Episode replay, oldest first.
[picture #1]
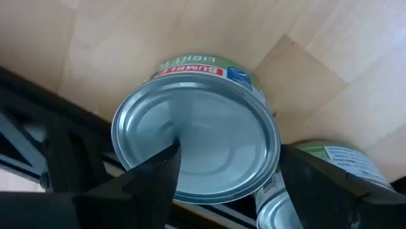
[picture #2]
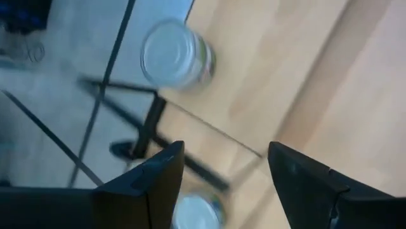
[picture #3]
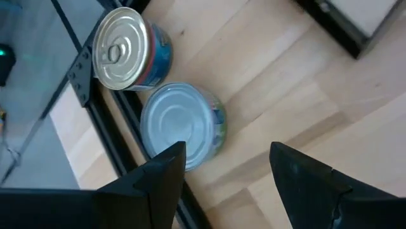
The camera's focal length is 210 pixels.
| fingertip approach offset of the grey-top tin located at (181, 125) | 0.076 m |
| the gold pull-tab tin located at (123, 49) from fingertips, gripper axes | left: 0.094 m, up: 0.048 m, forward: 0.126 m |
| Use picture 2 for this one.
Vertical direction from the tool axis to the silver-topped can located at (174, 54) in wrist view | up |
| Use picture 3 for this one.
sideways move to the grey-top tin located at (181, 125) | left: 0.032 m |
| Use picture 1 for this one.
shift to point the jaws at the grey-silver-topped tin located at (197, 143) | left: 0.014 m, up: 0.007 m |
